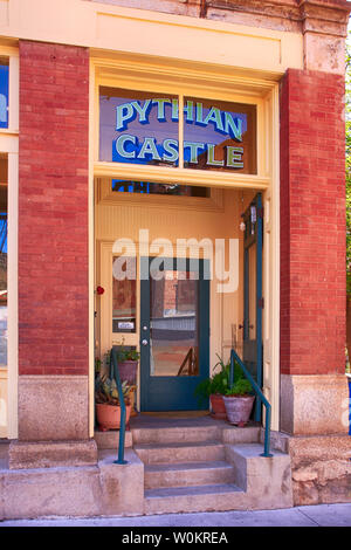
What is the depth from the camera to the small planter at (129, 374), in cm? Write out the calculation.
Edges: (130, 360), (130, 385)
Physical size across the line of sight ≈ 31.6 cm
Size in pixels = 385 - 360 = 25 px
Focal length ≈ 550 px
Distance = focal length · physical size / size in pixels = 550 · 31.6 / 25 = 695.2 cm
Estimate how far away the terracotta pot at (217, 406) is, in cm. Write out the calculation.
Edges: (215, 394), (219, 419)
Physical size across the line of sight ≈ 30.8 cm
Size in pixels = √((219 - 215)² + (419 - 394)²) = 25 px
Distance = focal length · physical size / size in pixels = 550 · 30.8 / 25 = 677.6 cm
